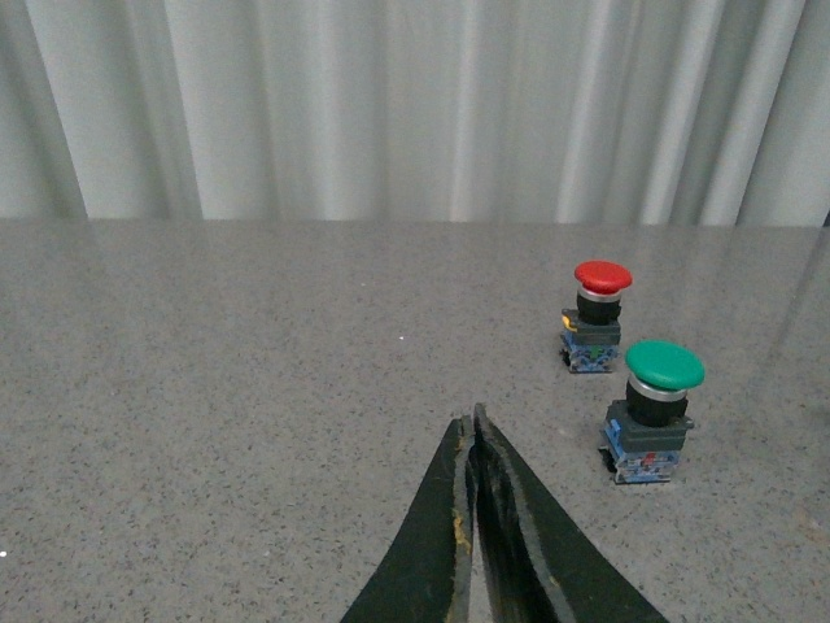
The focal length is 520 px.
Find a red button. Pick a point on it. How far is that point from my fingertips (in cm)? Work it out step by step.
Where the fingertips would meet: pixel (466, 413), depth ≈ 10.2 cm
Red button: pixel (603, 278), depth ≈ 34.6 cm
Ahead = object depth - fingertip depth = 34.6 - 10.2 = 24.4 cm
Right of the fingertips ≈ 11.6 cm
Down from the fingertips ≈ -4.6 cm
Total distance = √(ahead² + right² + down²) = √(24.4² + 11.6² + (-4.6)²) = 27.4 cm
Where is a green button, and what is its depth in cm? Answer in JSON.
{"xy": [662, 364], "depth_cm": 26.0}
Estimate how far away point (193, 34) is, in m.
0.57
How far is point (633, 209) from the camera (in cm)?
67.2
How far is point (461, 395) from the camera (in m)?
0.35
